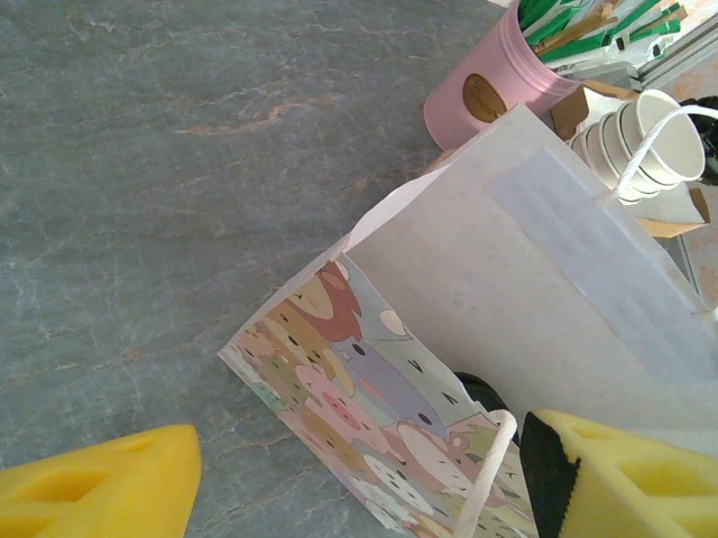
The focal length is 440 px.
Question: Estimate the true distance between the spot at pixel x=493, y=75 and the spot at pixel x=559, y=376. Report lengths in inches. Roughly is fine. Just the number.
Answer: 12

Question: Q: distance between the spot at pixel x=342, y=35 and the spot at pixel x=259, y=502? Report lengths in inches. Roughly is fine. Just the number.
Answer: 20

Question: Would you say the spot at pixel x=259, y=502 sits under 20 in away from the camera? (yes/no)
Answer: Yes

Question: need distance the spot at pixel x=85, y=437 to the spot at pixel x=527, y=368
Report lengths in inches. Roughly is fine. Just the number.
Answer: 12

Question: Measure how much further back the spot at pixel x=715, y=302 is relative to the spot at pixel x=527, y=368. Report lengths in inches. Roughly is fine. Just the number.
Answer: 17

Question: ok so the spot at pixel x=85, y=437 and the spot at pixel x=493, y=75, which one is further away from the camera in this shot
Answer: spot at pixel x=493, y=75

